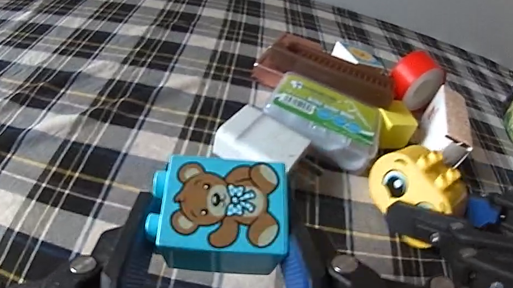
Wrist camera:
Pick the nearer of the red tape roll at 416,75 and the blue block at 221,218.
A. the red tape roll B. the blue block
B

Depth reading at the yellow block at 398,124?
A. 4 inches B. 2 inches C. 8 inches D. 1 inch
C

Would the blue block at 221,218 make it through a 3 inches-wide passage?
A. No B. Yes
B

